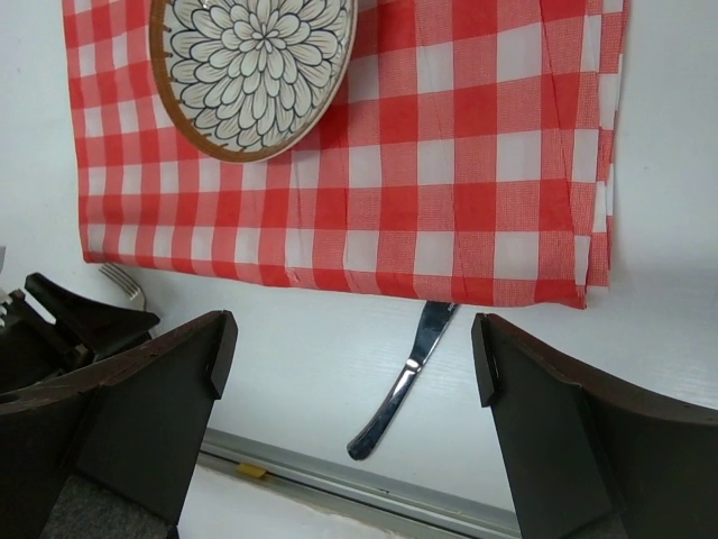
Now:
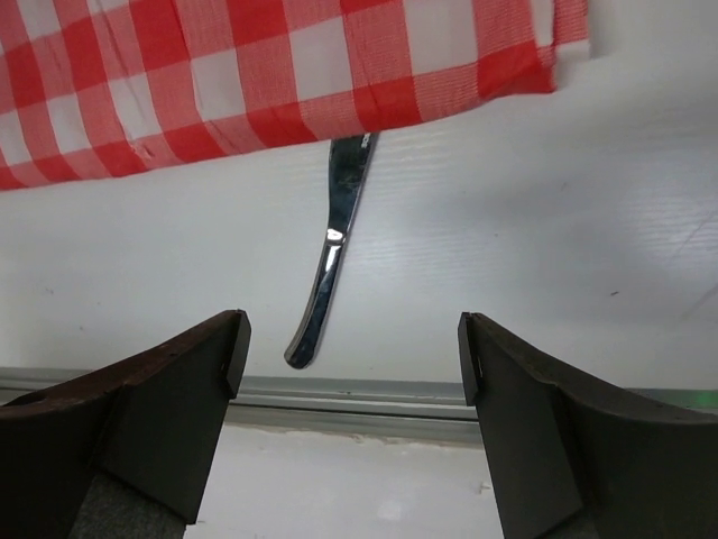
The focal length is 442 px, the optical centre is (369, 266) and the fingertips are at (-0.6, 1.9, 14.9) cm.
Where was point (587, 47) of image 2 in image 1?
[607, 290]
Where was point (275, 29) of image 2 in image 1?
[408, 227]
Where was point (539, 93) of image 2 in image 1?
[574, 308]
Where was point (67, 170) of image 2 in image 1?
[233, 272]
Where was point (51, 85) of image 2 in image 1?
[244, 219]
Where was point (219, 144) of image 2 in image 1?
[349, 284]
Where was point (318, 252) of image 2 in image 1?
[397, 373]
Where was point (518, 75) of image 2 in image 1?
[562, 295]
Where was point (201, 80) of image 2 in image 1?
[350, 244]
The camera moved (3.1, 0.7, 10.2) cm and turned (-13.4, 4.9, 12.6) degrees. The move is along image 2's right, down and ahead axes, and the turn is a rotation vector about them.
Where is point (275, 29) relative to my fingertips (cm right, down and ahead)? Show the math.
Match in image 1: (408, 227)
Lens distortion: small
Without the rotation = (408, 227) rotated by (13.4, -4.9, -12.6) degrees = (350, 116)
Parallax in y = 116 - 29 = 87 px
Pixels from centre = 116 - 266 = -150 px
Depth = (focal length × move down - pixels from centre × move ahead) / parallax = (442 × 0.7 - (-150) × 10.2) / 87 = (309.4 - (-1530)) / 87 = 1839.4 / 87 = 21.1 cm
Right of the camera = (x - centre x) × depth / focal length = (275 - 369) × 21.1 / 442 = -4.5 cm
Down from the camera = (y - centre y) × depth / focal length = (29 - 266) × 21.1 / 442 = -11.3 cm
From the fingertips = (right, down, depth) - fingertips = (-4.5, -11.3, 21.1) - (-0.6, 1.9, 14.9) = (-3.9, -13.2, 6.2) cm
Between the fingers? no
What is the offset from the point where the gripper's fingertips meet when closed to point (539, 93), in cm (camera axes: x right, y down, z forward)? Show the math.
Match in image 1: (574, 308)
Lens distortion: small
Without the rotation = (574, 308) rotated by (13.4, -4.9, -12.6) degrees = (526, 164)
Parallax in y = 164 - 93 = 71 px
Pixels from centre = 164 - 266 = -102 px
Depth = (focal length × move down - pixels from centre × move ahead) / parallax = (442 × 0.7 - (-102) × 10.2) / 71 = (309.4 - (-1040.4)) / 71 = 1349.8 / 71 = 19.0 cm
Right of the camera = (x - centre x) × depth / focal length = (539 - 369) × 19.0 / 442 = 7.3 cm
Down from the camera = (y - centre y) × depth / focal length = (93 - 266) × 19.0 / 442 = -7.4 cm
From the fingertips = (right, down, depth) - fingertips = (7.3, -7.4, 19.0) - (-0.6, 1.9, 14.9) = (7.9, -9.3, 4.1) cm
Between the fingers? no
